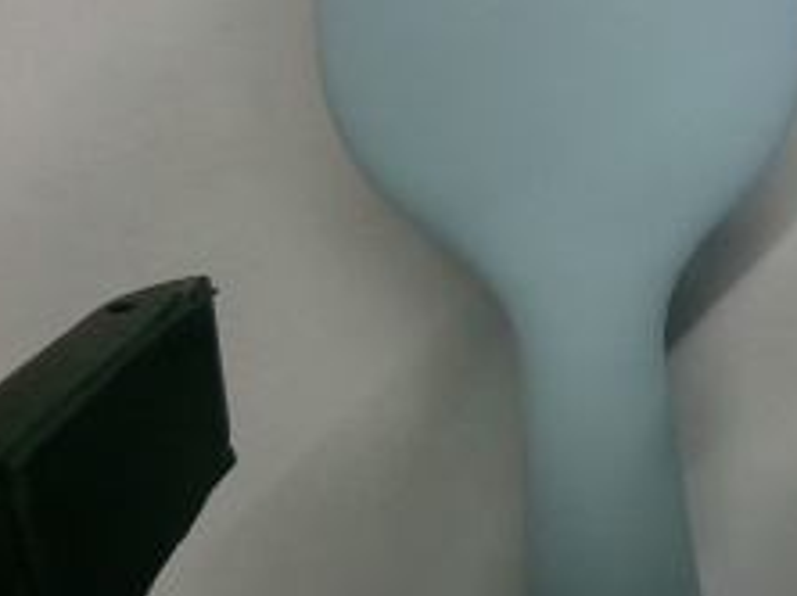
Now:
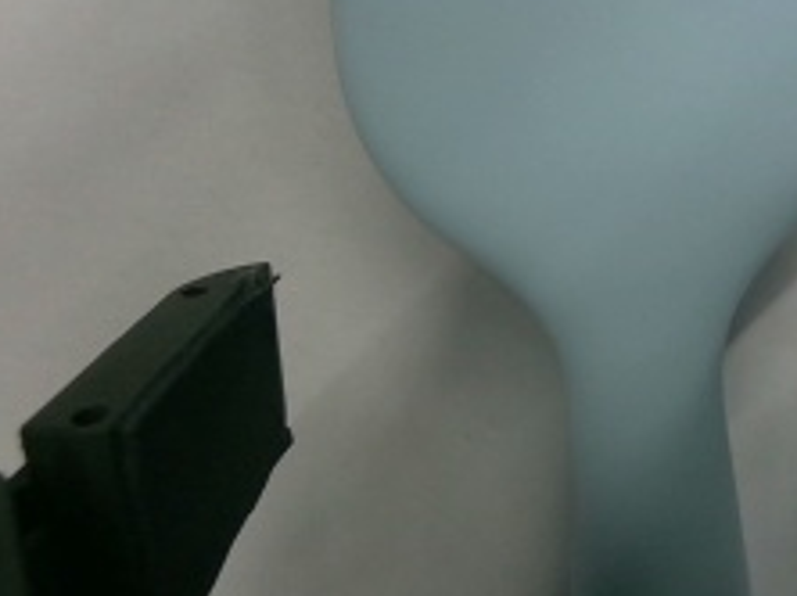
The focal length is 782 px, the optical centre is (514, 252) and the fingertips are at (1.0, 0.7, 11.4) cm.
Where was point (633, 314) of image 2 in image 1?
[583, 290]
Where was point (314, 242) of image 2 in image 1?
[299, 255]
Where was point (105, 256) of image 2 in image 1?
[98, 271]
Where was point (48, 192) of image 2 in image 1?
[46, 207]
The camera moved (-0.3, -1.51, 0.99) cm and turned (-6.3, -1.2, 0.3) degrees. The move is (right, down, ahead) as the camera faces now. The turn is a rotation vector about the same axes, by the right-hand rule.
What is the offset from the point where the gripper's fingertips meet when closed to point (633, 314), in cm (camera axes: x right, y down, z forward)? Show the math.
In image 1: (583, 290)
Lens distortion: small
Without the rotation = (583, 290) rotated by (6.3, 1.2, -0.3) degrees = (600, 204)
Parallax in y = 204 − 314 = -110 px
Pixels from centre = 204 − 252 = -48 px
Depth = (focal length × move down − pixels from centre × move ahead) ÷ parallax = (782 × (-1.51) − (-48) × 0.99) ÷ (-110) = (-1180.82 − (-47.52)) ÷ (-110) = -1133.3 ÷ (-110) = 10.3 cm
Right of the camera = (x − centre x) × depth ÷ focal length = (633 − 514) × 10.3 ÷ 782 = 1.6 cm
Down from the camera = (y − centre y) × depth ÷ focal length = (314 − 252) × 10.3 ÷ 782 = 0.8 cm
Offset = (right, down, depth) − fingertips = (1.6, 0.8, 10.3) − (1.0, 0.7, 11.4) = (0.6, 0.1, -1.1) cm
Would the fingertips close on that exact spot? yes
